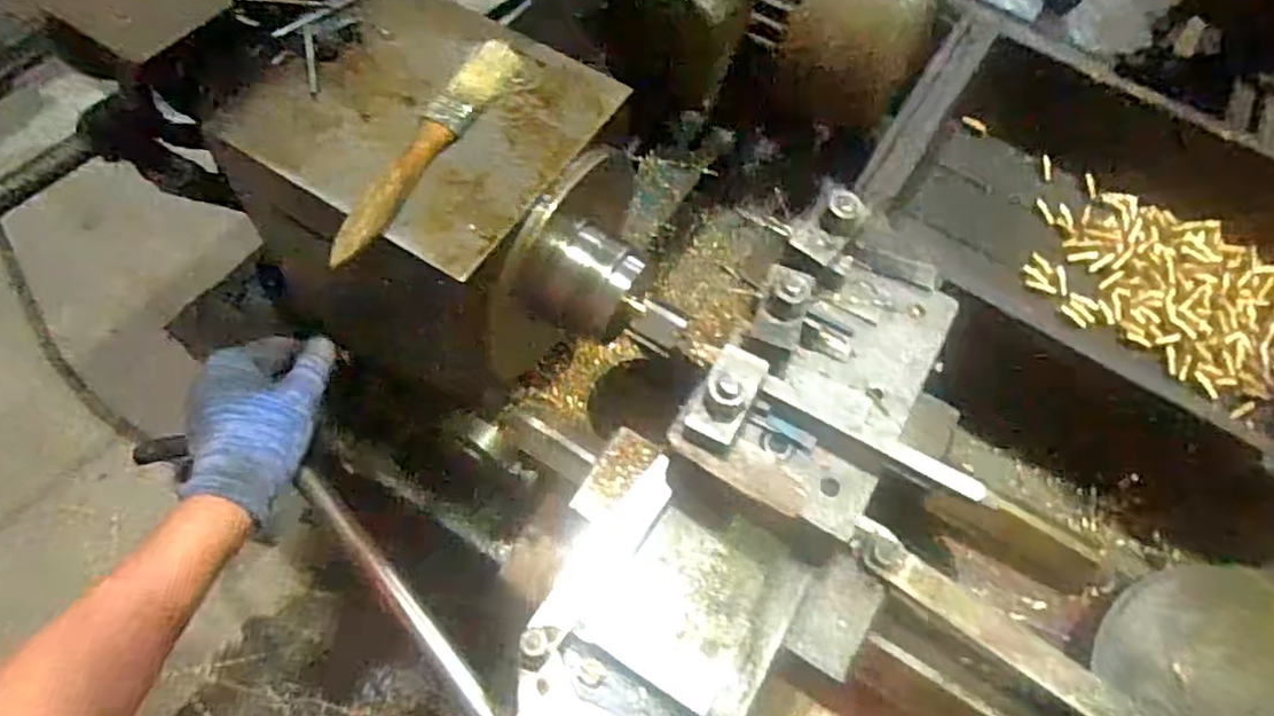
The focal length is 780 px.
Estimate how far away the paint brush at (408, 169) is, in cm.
39.3
